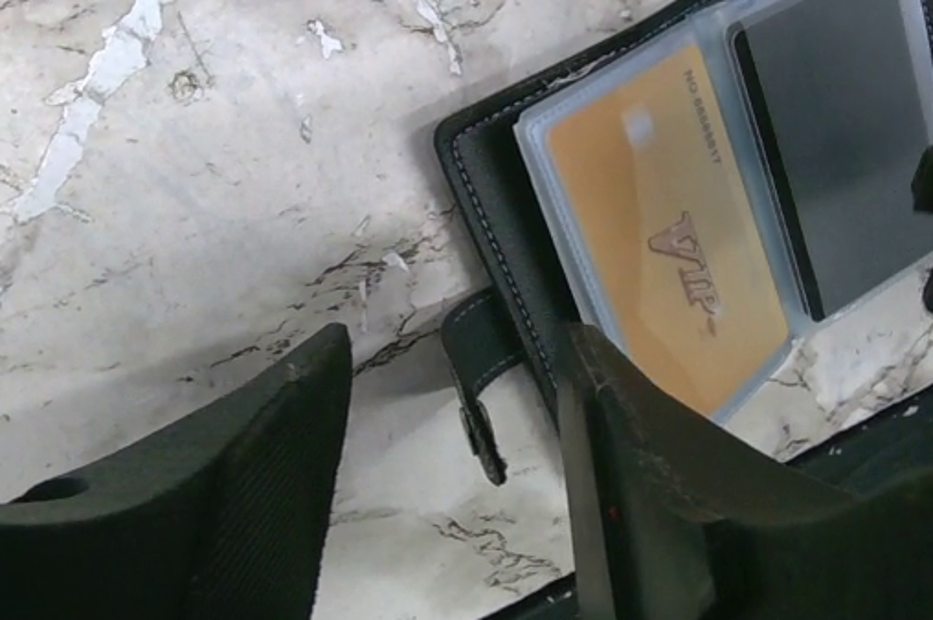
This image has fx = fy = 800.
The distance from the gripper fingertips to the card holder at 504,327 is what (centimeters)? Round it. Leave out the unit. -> 4
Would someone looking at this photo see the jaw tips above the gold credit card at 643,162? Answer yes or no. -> no
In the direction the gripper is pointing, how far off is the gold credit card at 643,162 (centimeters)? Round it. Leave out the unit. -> 5
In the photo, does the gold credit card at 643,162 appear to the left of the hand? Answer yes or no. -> no
